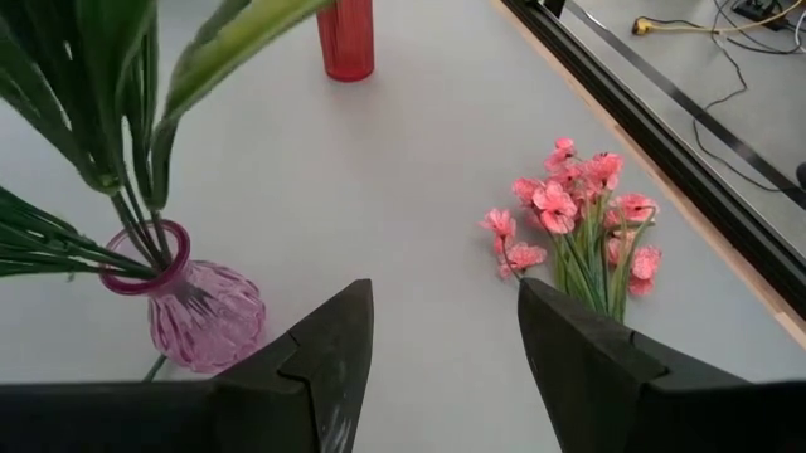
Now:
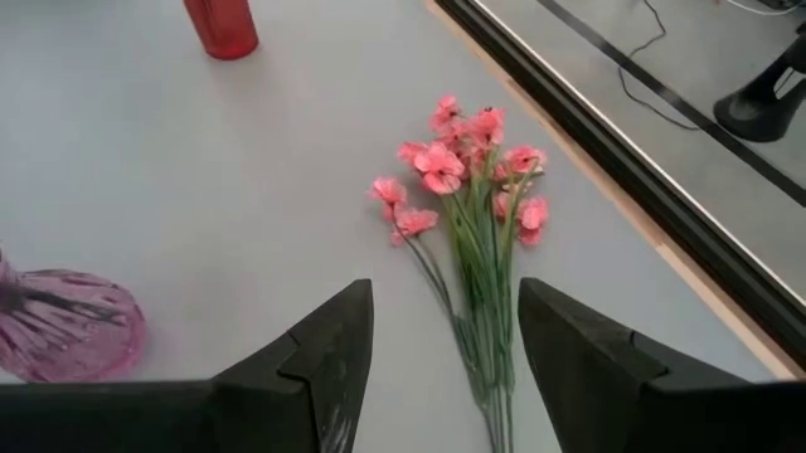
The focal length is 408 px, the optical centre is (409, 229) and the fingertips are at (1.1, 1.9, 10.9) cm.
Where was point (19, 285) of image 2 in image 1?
[189, 272]
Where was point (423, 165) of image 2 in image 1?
[541, 203]
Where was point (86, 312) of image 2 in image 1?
[228, 303]
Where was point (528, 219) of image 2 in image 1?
[639, 268]
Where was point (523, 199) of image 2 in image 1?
[635, 248]
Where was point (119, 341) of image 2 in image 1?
[247, 333]
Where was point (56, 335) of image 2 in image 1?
[202, 321]
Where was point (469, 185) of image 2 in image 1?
[578, 225]
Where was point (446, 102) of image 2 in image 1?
[564, 144]
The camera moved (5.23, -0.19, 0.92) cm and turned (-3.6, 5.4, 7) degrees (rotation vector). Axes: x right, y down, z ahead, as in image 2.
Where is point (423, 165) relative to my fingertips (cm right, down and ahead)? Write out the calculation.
Same point in image 1: (541, 203)
Lens distortion: small
Corrected for the turn = (541, 203) rotated by (3.6, -5.4, -7) degrees = (495, 165)
Disparity in x = 495 - 423 = 72 px
Pixels from centre = 495 - 409 = 86 px
Depth = (focal length · move right - pixels from centre · move ahead) / disparity = (408 · 5.23 - 86 · 0.92) / 72 = (2133.84 - 79.12) / 72 = 2054.72 / 72 = 28.5 cm
Right of the camera = (x - centre x) · depth / focal length = (423 - 409) · 28.5 / 408 = 1.0 cm
Down from the camera = (y - centre y) · depth / focal length = (165 - 229) · 28.5 / 408 = -4.5 cm
From the fingertips = (right, down, depth) - fingertips = (1.0, -4.5, 28.5) - (1.1, 1.9, 10.9) = (-0.1, -6.4, 17.6) cm
Between the fingers? no
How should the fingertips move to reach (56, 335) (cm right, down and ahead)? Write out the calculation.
Same point in image 1: (202, 321)
Lens distortion: small
Corrected for the turn = (202, 321) rotated by (3.6, -5.4, -7) degrees = (167, 326)
Disparity in x = 167 - 56 = 111 px
Pixels from centre = 167 - 409 = -242 px
Depth = (focal length · move right - pixels from centre · move ahead) / disparity = (408 · 5.23 - (-242) · 0.92) / 111 = (2133.84 - (-222.64)) / 111 = 2356.48 / 111 = 21.2 cm
Right of the camera ≈ -18.7 cm
Down from the camera ≈ 5.6 cm
From the fingertips = (right, down, depth) - fingertips = (-18.7, 5.6, 21.2) - (1.1, 1.9, 10.9) = (-19.8, 3.7, 10.3) cm
Between the fingers? no
